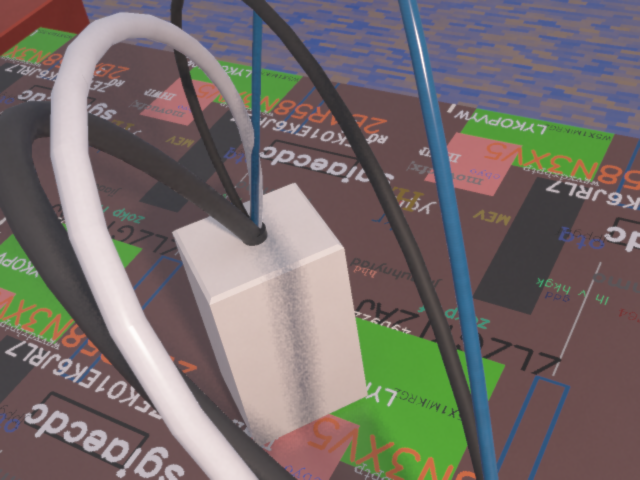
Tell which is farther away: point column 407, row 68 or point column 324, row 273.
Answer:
point column 407, row 68
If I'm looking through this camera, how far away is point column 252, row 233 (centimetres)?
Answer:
39.0 centimeters
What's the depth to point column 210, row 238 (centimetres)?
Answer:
40.5 centimeters
